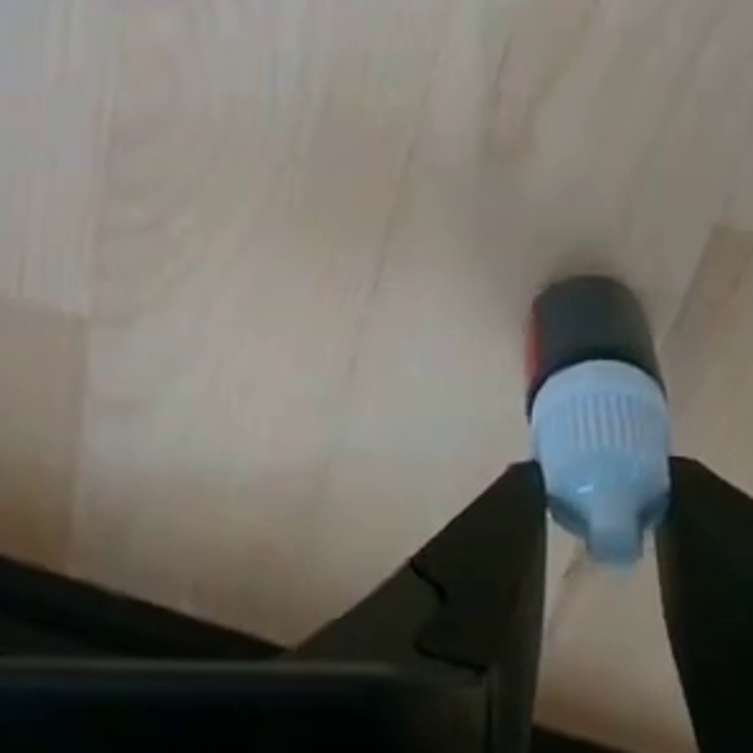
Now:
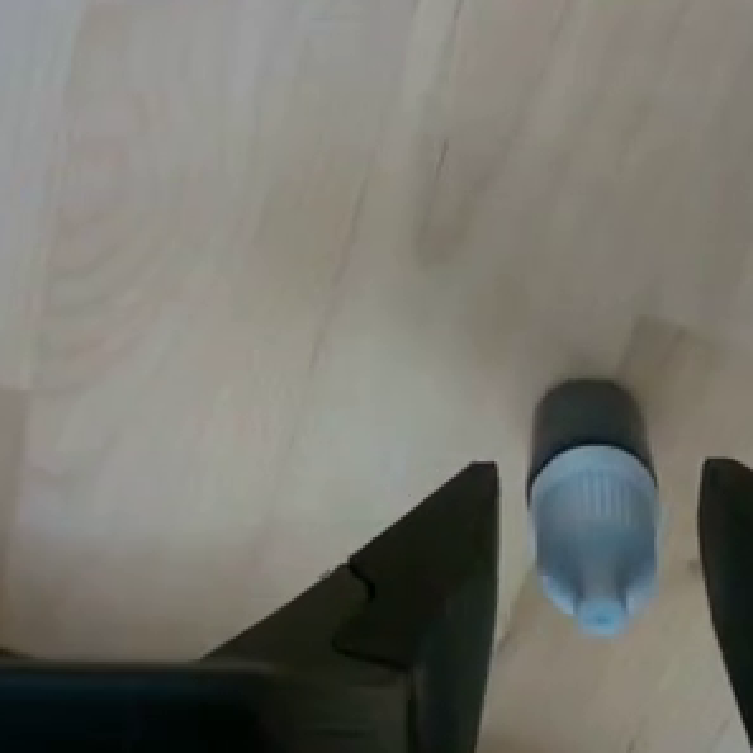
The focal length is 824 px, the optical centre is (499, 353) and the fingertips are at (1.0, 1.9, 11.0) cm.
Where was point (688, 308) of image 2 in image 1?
out of view
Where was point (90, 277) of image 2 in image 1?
[143, 201]
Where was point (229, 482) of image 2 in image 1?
[290, 409]
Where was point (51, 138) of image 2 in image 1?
[98, 51]
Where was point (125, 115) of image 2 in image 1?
[173, 20]
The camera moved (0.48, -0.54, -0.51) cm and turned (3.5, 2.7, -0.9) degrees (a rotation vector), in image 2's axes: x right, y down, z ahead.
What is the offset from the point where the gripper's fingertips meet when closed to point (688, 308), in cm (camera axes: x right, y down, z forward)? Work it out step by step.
Match in image 1: out of view, so can't triangulate
Estimated depth ~ 13.0 cm
Right of the camera = (x - centre x) * depth / focal length = (688 - 499) * 13.0 / 824 = 3.0 cm
Down from the camera = (y - centre y) * depth / focal length = (308 - 353) * 13.0 / 824 = -0.7 cm
From the fingertips = (right, down, depth) - fingertips = (3.0, -0.7, 13.0) - (1.0, 1.9, 11.0) = (2.0, -2.6, 2.0) cm
Between the fingers? no
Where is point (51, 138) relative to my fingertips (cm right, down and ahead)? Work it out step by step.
Match in image 1: (98, 51)
Lens distortion: small
With the camera's turn undone = (98, 51) rotated by (-3.5, -2.7, 0.9) degrees = (62, 94)
Disparity in y = 94 - 138 = -44 px
Pixels from centre = 94 - 353 = -259 px
Depth = (focal length * move down - pixels from centre * move ahead) / disparity = (824 * (-0.54) - (-259) * (-0.51)) / (-44) = (-444.96 - 132.09) / (-44) = -577.05 / (-44) = 13.1 cm
Right of the camera = (x - centre x) * depth / focal length = (51 - 499) * 13.1 / 824 = -7.1 cm
Down from the camera = (y - centre y) * depth / focal length = (138 - 353) * 13.1 / 824 = -3.4 cm
From the fingertips = (right, down, depth) - fingertips = (-7.1, -3.4, 13.1) - (1.0, 1.9, 11.0) = (-8.1, -5.3, 2.1) cm
Between the fingers? no
